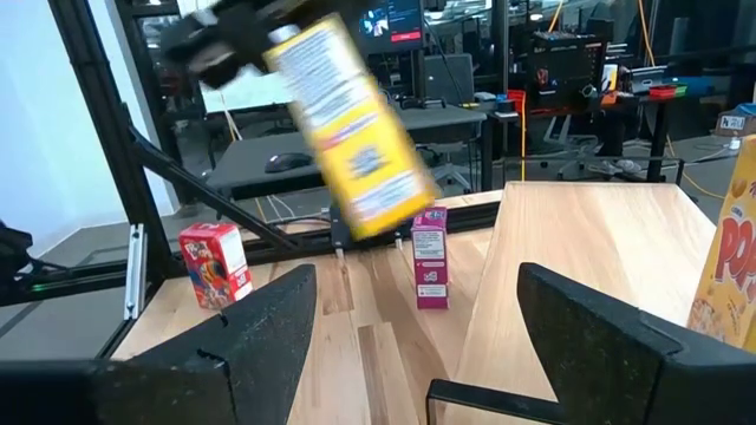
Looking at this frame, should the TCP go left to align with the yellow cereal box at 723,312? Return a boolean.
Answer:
False
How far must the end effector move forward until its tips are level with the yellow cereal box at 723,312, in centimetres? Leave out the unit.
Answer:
5.4
